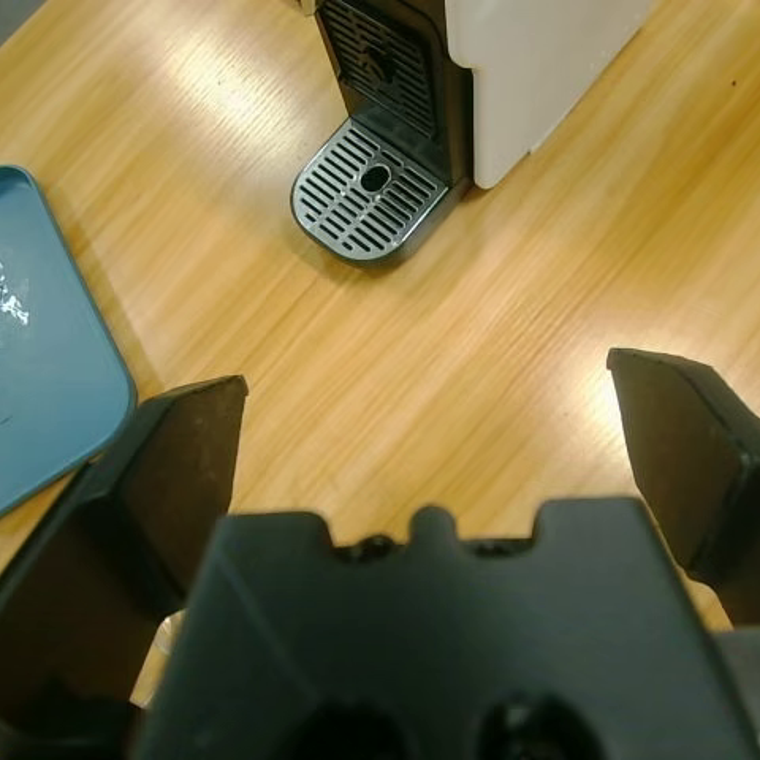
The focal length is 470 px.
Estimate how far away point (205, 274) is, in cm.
31.6
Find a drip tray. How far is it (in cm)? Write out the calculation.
Position in the image: (363, 198)
Endpoints: (329, 249), (398, 151)
Apparent size = sqrt((398 - 329)**2 + (249 - 151)**2) = 120 px
True size ~ 7.5 cm
Distance from the camera = focal length * true size / apparent size = 470 * 7.5 / 120 = 29.4 cm
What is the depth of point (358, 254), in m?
0.281
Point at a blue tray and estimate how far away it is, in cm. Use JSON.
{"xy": [22, 387], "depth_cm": 31.2}
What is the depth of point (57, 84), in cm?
35.9
